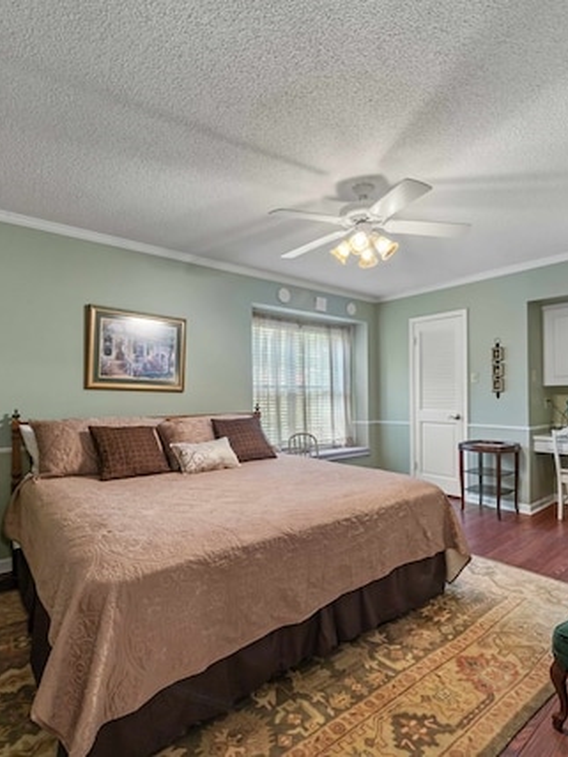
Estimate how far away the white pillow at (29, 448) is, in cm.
300.8
